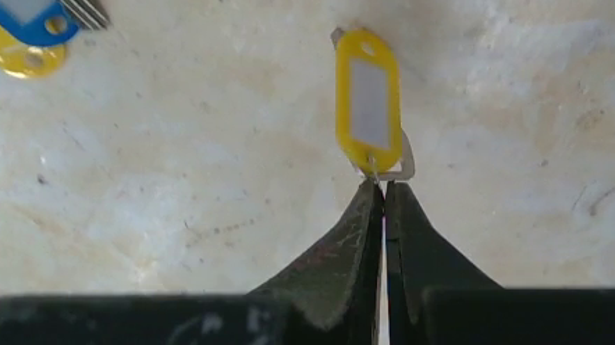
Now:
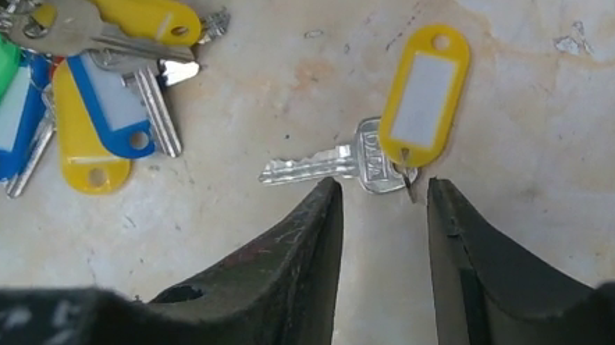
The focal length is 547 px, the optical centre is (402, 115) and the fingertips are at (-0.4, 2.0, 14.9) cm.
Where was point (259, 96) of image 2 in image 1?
out of view
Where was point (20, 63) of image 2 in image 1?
out of view
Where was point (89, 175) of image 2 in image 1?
[25, 59]
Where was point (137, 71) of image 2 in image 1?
out of view
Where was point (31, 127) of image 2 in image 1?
out of view
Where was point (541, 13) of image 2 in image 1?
out of view
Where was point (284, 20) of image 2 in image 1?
out of view
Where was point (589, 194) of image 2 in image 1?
[531, 27]
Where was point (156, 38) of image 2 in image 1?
out of view
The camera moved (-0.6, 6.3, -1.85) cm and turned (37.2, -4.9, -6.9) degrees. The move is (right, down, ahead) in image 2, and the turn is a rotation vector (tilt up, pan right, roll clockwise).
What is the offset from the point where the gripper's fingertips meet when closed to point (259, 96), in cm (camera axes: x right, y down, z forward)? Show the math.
In image 1: out of view, so can't triangulate
Depth by eye ≈ 18.7 cm
Right of the camera = (x − centre x) × depth / focal length = (259 − 402) × 18.7 / 547 = -4.9 cm
Down from the camera = (y − centre y) × depth / focal length = (96 − 115) × 18.7 / 547 = -0.6 cm
Offset = (right, down, depth) − fingertips = (-4.9, -0.6, 18.7) − (-0.4, 2.0, 14.9) = (-4.5, -2.6, 3.8) cm
Between the fingers? no
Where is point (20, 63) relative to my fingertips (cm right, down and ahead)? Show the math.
In image 1: out of view, so can't triangulate
Depth by eye ≈ 19.2 cm
Right of the camera ≈ -13.6 cm
Down from the camera ≈ -1.9 cm
Offset = (right, down, depth) − fingertips = (-13.6, -1.9, 19.2) − (-0.4, 2.0, 14.9) = (-13.2, -3.9, 4.3) cm
Between the fingers? no
